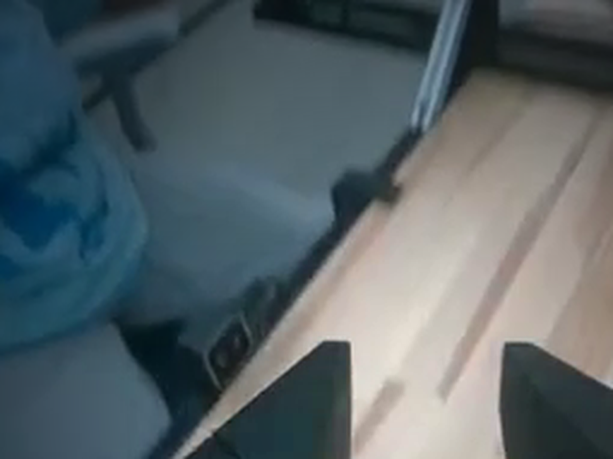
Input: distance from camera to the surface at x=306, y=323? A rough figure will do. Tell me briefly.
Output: Close to 24 in.
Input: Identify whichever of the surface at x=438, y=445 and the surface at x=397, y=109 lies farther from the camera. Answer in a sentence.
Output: The surface at x=397, y=109 lies farther out.
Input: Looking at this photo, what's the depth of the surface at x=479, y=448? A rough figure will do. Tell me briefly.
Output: Approximately 20 in.
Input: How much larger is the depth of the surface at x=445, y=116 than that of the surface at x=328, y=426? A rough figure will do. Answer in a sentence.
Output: That's about 27 in.
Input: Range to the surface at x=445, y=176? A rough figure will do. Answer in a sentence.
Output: The camera is 28 in from the surface at x=445, y=176.
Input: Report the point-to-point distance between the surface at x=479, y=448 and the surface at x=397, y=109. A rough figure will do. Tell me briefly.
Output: ~16 in
